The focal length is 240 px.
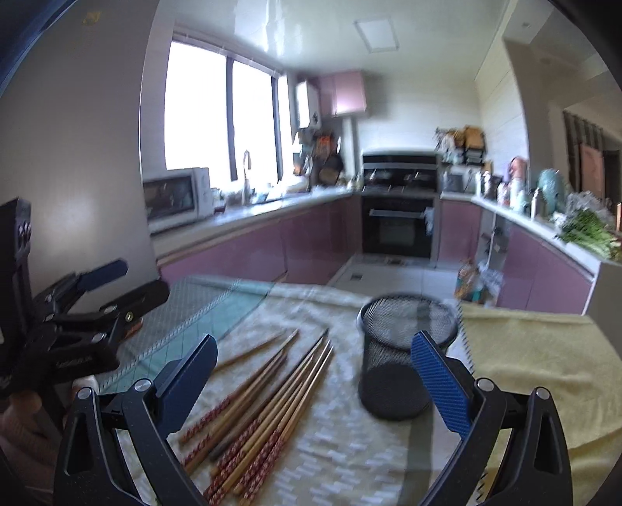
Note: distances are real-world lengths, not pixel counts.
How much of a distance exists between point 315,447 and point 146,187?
0.940 m

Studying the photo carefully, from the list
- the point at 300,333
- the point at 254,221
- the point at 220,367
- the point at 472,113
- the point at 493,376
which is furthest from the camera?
the point at 472,113

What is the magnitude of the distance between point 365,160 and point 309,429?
2801mm

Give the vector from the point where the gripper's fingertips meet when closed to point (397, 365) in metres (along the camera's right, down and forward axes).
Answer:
(0.062, 0.035, 0.031)

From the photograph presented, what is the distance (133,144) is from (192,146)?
1133 mm

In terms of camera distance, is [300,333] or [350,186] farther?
[350,186]

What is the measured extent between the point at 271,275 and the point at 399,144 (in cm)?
226.6

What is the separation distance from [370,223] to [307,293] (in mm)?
2099

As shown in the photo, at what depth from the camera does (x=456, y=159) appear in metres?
2.099

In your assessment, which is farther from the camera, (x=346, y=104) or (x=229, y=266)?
(x=346, y=104)

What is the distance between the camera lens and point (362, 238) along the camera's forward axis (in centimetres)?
246.6

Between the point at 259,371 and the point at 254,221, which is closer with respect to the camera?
the point at 259,371

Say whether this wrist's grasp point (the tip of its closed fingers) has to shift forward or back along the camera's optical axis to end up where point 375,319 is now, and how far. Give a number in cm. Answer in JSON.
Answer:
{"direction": "forward", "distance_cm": 8.3}

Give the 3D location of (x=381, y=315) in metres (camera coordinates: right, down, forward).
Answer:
(0.066, 0.044, 0.217)

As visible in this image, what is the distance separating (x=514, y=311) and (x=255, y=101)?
2440 mm

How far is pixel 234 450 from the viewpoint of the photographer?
15.7 centimetres

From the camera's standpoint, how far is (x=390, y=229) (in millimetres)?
2307

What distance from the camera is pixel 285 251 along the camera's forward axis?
1.295 metres

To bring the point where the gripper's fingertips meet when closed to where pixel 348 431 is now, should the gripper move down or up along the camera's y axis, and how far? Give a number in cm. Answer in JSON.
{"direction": "down", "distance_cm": 11.1}

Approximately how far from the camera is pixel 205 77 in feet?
4.011

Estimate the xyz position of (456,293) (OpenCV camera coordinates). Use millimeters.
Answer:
(1168, 192, 1680)

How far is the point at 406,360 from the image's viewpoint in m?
0.153

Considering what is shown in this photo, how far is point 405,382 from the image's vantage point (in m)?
0.166

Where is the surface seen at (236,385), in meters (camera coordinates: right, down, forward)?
(-0.087, 0.133, 0.242)

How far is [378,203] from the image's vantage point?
2.261 m

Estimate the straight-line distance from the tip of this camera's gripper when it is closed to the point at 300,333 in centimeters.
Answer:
21.0

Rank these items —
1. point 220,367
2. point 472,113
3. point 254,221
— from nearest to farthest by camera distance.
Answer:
1. point 220,367
2. point 254,221
3. point 472,113
